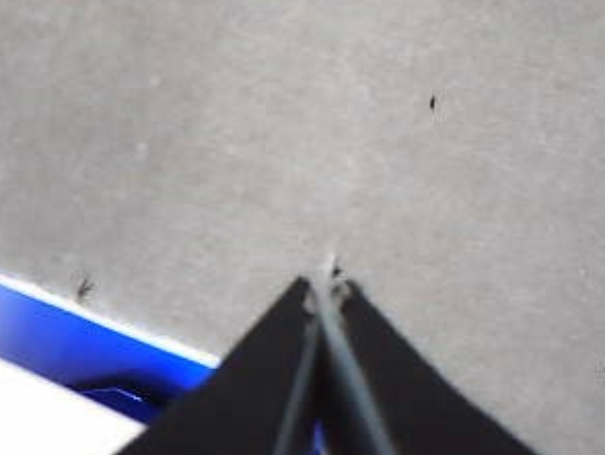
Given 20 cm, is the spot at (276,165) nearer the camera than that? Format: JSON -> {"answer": false}
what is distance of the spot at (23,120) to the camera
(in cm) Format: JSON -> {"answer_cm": 40.8}
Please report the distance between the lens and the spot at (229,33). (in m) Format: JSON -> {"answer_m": 0.404}
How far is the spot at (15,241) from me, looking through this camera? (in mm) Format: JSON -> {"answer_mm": 393}
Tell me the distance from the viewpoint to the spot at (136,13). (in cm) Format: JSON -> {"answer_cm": 41.4}
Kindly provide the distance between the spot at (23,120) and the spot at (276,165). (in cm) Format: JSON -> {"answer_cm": 11.6}
